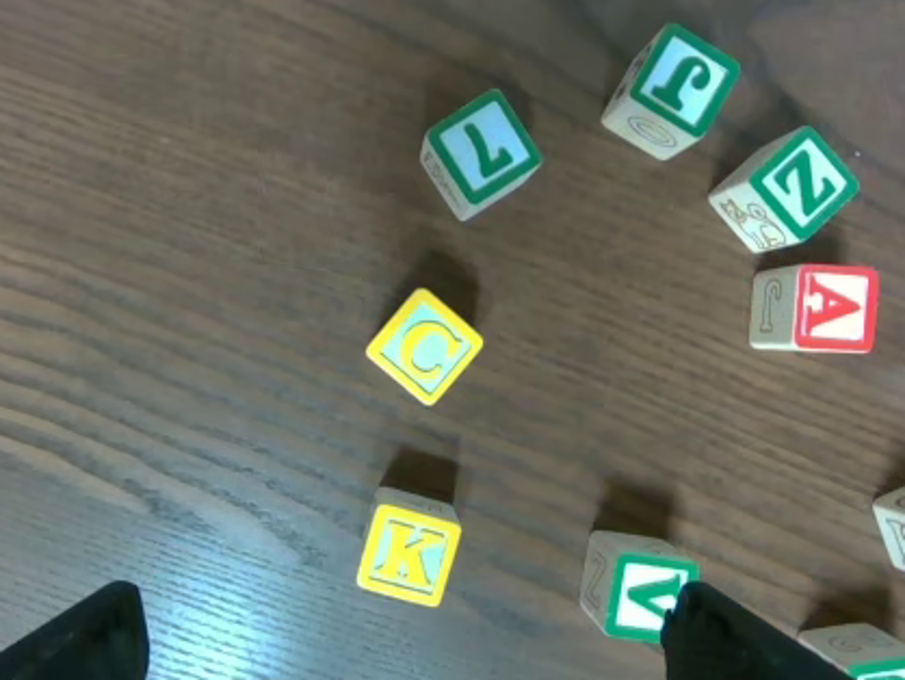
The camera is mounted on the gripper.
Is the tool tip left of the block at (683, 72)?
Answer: yes
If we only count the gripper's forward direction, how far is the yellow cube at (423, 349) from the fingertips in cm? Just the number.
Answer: 14.8
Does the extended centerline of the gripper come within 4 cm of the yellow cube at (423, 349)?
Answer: yes
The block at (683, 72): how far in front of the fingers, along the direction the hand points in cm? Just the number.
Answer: 19.0
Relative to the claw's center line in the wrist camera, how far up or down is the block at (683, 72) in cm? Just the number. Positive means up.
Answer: 6.0
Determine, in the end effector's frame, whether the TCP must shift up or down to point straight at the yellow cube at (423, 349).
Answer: down
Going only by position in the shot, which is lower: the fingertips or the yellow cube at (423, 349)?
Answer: the fingertips
